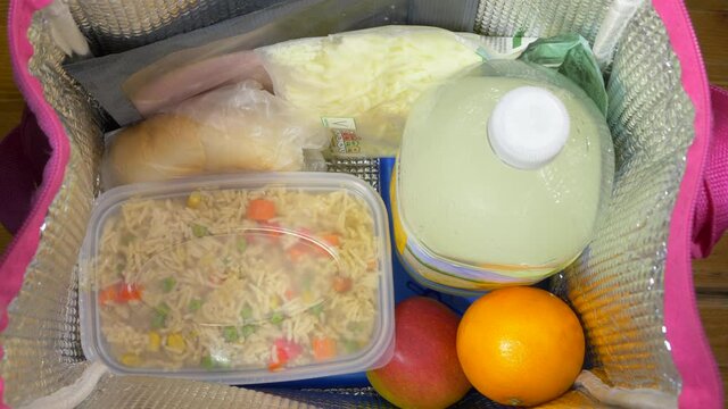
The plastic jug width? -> 12 cm
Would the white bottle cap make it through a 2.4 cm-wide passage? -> no
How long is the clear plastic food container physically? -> 18 cm
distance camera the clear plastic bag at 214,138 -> 62 cm
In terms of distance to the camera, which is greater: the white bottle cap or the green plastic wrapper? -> the green plastic wrapper
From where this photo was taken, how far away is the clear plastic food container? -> 61 cm
